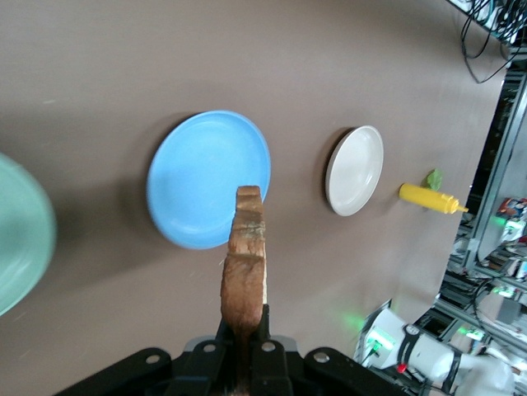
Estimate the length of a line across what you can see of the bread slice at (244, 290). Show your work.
Physical span ≈ 1.7 cm
Edge pixels: (221, 290), (266, 290)
Apparent span = 266 − 221 = 45 px
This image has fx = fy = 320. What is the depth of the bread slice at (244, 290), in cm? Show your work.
Distance from the camera = focal length × physical span ÷ apparent span = 320 × 1.7 ÷ 45 = 12.1 cm
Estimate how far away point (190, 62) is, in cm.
40.3
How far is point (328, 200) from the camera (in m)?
0.679
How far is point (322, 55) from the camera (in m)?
0.559
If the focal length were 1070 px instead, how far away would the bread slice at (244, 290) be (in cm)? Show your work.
Distance from the camera = focal length × physical span ÷ apparent span = 1070 × 1.7 ÷ 45 = 40.4 cm
